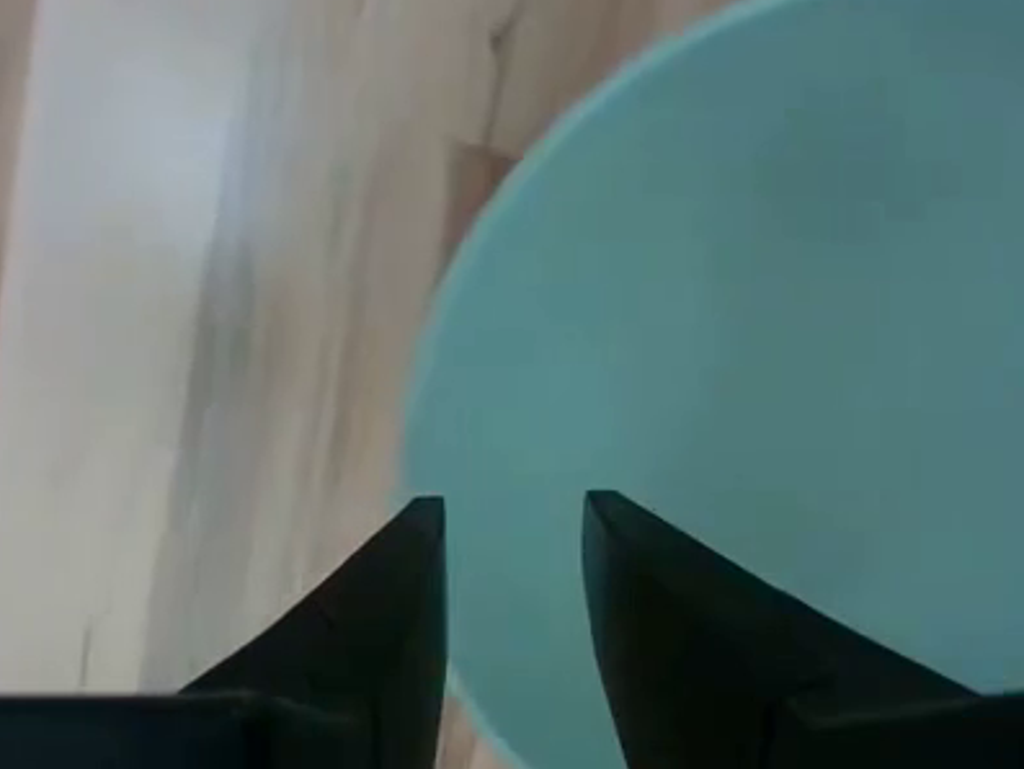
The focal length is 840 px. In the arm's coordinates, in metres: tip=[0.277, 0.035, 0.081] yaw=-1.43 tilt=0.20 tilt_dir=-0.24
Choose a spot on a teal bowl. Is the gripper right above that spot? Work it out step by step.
Teal bowl: pixel (842, 313)
Going straight down, the gripper lands at: (448, 405)
Error right in the image ≈ 0.083 m
Error up in the image ≈ 0.023 m
Image right, in the arm's axes = (cos(yaw), sin(yaw)) = (cos(-1.43), sin(-1.43)) = (0.140, -0.990)
Image up, in the arm's axes = (-sin(yaw), cos(yaw)) = (0.990, 0.140)
Move = error right × image right + error up × image up = 0.083 × (0.140, -0.990) + 0.023 × (0.990, 0.140) = (0.034, -0.079) m
Goal = tip + move = (0.277, 0.035) + (0.034, -0.079) = (0.311, -0.044) m
Distance to move = √(0.034² + (-0.079)²) = 0.086 m
Lined up (within 0.02 m)? 0.086 ≥ 0.02, so no
